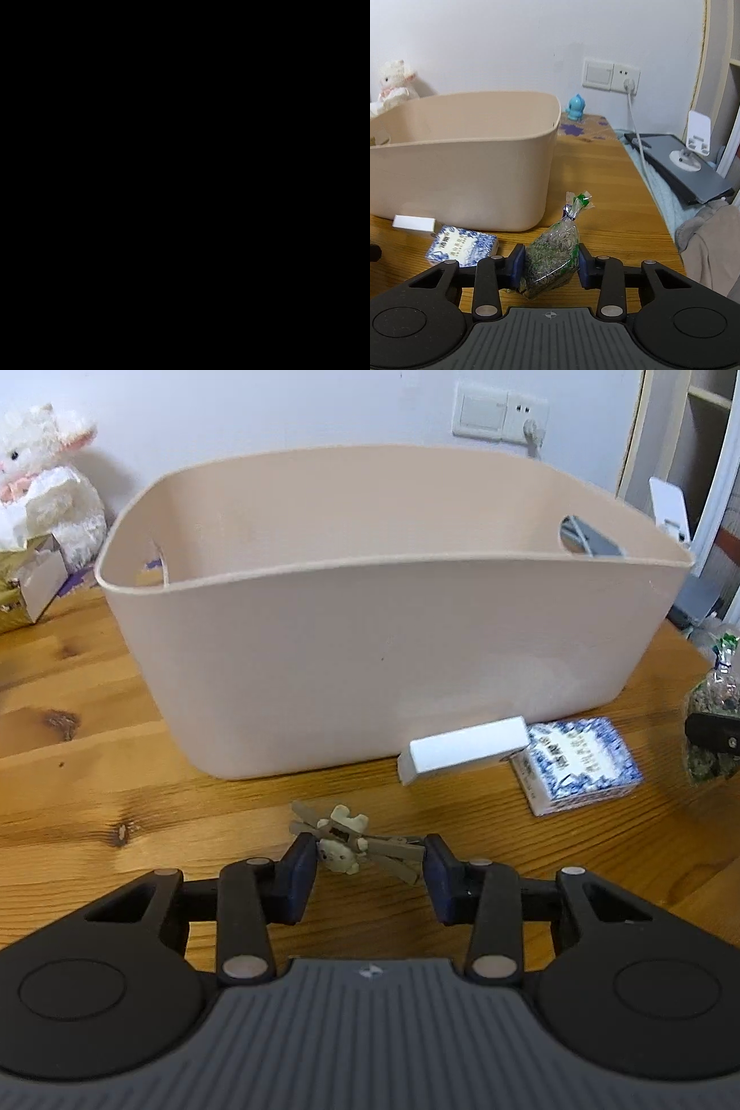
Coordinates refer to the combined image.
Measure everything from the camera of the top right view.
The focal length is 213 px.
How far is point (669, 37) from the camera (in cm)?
43.2
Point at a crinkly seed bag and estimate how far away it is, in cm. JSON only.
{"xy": [552, 265], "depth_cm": 12.2}
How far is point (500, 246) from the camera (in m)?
0.218
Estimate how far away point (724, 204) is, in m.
0.395
